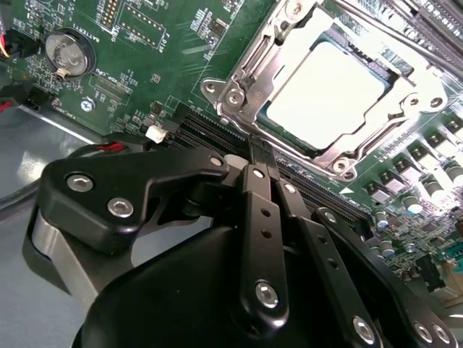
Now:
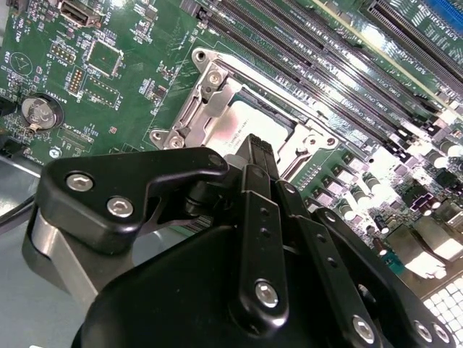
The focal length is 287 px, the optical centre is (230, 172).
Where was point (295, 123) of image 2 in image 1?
[396, 76]
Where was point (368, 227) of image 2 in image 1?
[455, 208]
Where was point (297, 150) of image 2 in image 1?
[390, 112]
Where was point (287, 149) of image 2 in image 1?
[376, 111]
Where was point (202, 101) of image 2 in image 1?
[275, 42]
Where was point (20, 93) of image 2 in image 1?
[43, 27]
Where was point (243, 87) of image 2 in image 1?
[334, 22]
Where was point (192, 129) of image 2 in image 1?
[257, 80]
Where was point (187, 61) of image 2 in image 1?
out of view
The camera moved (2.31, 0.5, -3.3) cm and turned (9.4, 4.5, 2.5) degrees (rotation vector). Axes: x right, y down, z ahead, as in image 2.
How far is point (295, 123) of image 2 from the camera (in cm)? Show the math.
In image 1: (396, 76)
Lens distortion: small
Corrected for the turn = (396, 76) rotated by (-9.4, -4.5, -2.5) degrees = (358, 123)
Parallax in x = 358 - 295 = 63 px
Pixels from centre = 358 - 230 = 128 px
Depth = (focal length · move right - pixels from centre · move ahead) / parallax = (287 · 2.31 - 128 · (-3.3)) / 63 = (662.97 - (-422.4)) / 63 = 1085.37 / 63 = 17.2 cm
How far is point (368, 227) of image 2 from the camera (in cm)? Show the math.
In image 1: (455, 208)
Lens distortion: small
Corrected for the turn = (455, 208) rotated by (-9.4, -4.5, -2.5) degrees = (429, 244)
Parallax in x = 429 - 368 = 61 px
Pixels from centre = 429 - 230 = 199 px
Depth = (focal length · move right - pixels from centre · move ahead) / parallax = (287 · 2.31 - 199 · (-3.3)) / 61 = (662.97 - (-656.7)) / 61 = 1319.67 / 61 = 21.6 cm
